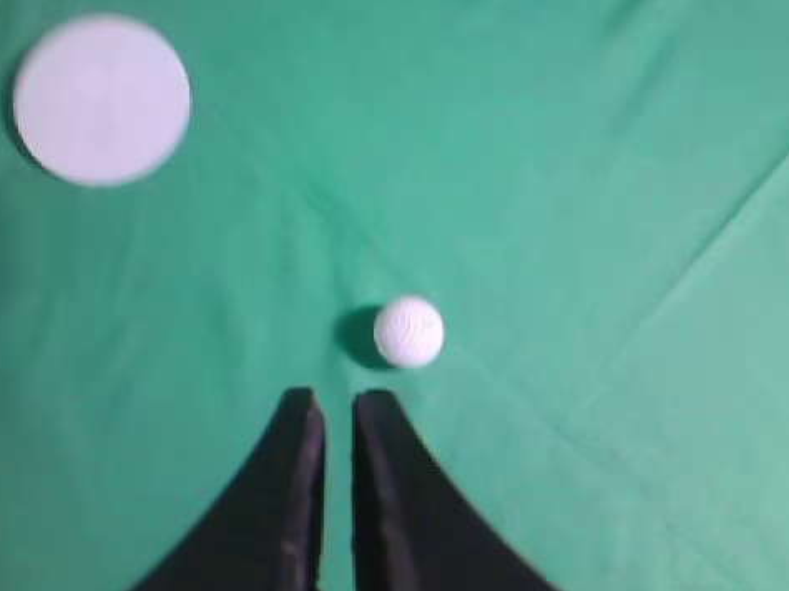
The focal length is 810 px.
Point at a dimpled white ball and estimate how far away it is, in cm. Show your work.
Location: (409, 327)
Endpoints: (410, 296), (410, 367)
Size in pixels = 367 − 296 = 71 px
Physical size ≈ 4.0 cm
Depth = focal length × physical size / size in pixels = 810 × 4.0 / 71 = 45.6 cm
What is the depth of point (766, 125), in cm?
51.6
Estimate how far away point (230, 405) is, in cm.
48.7
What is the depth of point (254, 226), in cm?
53.0
